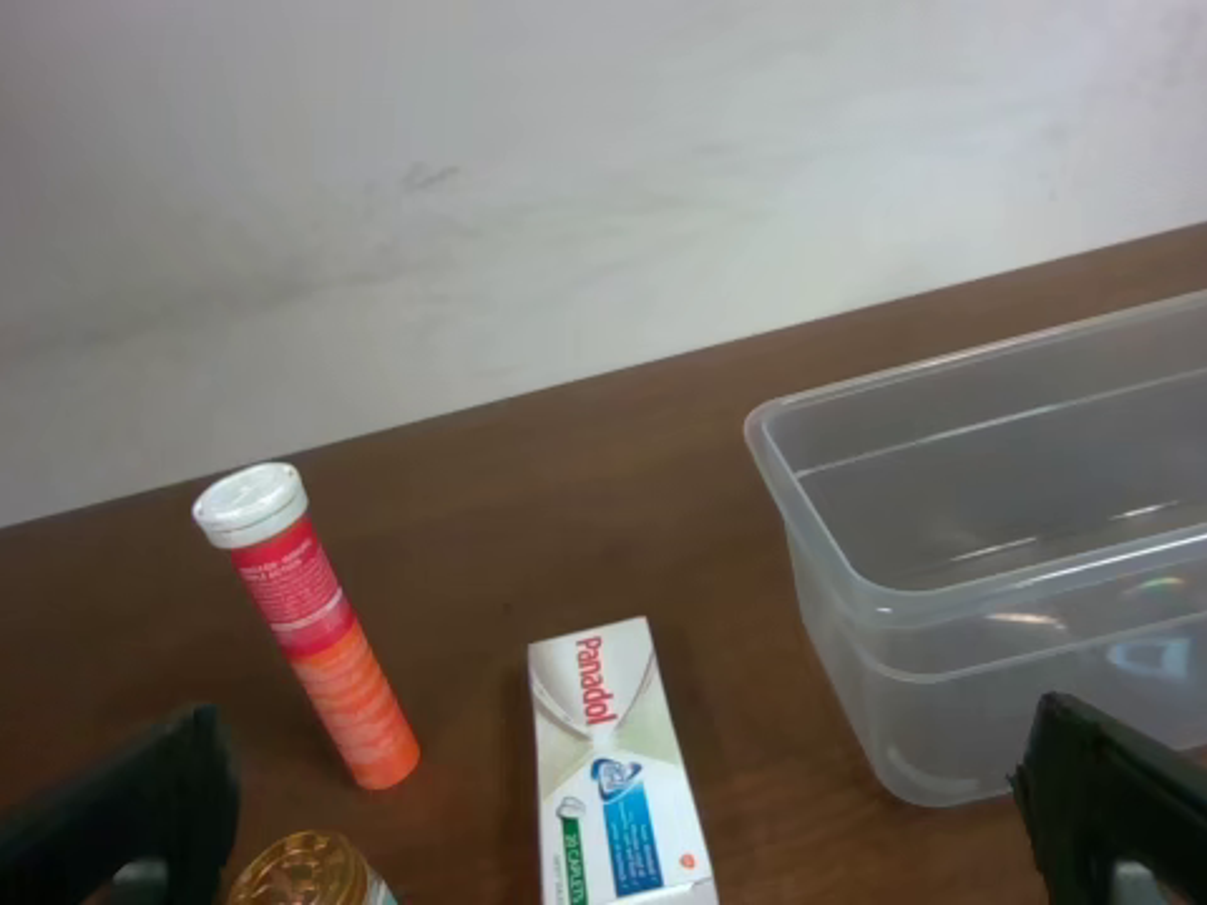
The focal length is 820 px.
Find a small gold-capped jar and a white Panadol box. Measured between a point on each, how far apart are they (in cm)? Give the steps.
Small gold-capped jar: pixel (308, 871), depth ≈ 23.2 cm
White Panadol box: pixel (619, 825), depth ≈ 25.5 cm
Offset across the image ≈ 8.9 cm
Depth offset = 25.5 - 23.2 = 2.3 cm
Straight-line distance = sqrt(offset across the image^2 + depth offset^2) = sqrt(8.9^2 + 2.3^2) = 9.2 cm
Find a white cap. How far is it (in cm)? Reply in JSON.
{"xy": [250, 504], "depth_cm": 25.3}
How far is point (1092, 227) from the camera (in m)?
0.643
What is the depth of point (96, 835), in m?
0.071
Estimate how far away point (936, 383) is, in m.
0.317
